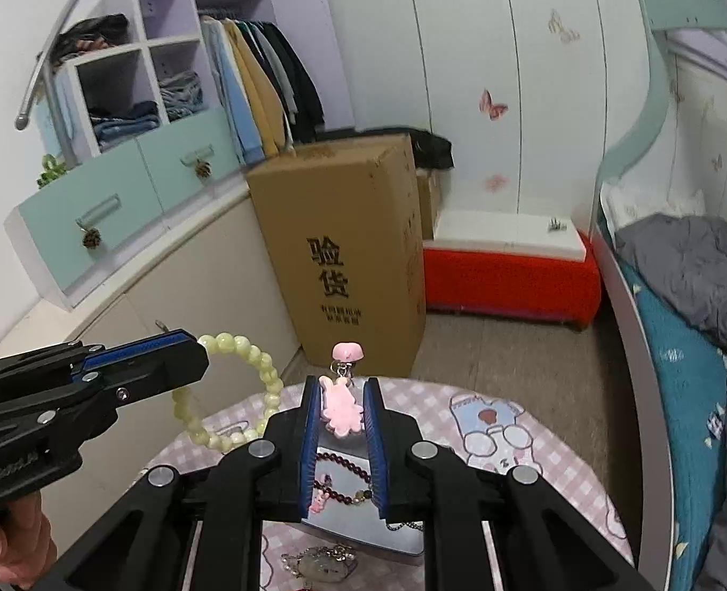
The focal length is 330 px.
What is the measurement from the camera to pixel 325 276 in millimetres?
1049

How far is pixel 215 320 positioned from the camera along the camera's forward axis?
897 mm

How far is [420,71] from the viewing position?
1138 mm

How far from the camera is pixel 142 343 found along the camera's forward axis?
0.386ft

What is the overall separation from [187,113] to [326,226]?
1.949 feet

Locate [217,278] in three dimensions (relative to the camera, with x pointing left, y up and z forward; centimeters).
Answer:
(42.1, 5.2, 89.2)

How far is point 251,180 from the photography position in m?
0.897

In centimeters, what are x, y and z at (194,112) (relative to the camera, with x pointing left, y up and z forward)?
(54.1, 61.0, 85.9)

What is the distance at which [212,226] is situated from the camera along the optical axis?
0.853 metres

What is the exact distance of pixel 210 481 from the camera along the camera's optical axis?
0.214 feet

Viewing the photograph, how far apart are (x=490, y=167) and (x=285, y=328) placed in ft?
3.636

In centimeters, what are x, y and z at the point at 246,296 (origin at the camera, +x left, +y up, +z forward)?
(37.4, -0.2, 101.7)

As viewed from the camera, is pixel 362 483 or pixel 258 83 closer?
pixel 362 483

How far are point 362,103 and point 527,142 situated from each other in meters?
0.741

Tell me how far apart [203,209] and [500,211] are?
1.243m

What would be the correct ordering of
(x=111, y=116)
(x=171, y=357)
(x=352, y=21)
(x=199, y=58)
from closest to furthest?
(x=171, y=357)
(x=111, y=116)
(x=199, y=58)
(x=352, y=21)

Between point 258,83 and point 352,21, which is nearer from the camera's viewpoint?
point 258,83

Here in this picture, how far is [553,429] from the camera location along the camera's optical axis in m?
0.944

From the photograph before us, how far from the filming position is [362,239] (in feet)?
3.017

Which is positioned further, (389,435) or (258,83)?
(258,83)

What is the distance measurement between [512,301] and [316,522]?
123.4 centimetres

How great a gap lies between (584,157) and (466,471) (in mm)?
1534

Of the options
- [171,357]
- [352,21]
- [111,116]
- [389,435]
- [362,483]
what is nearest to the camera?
[389,435]
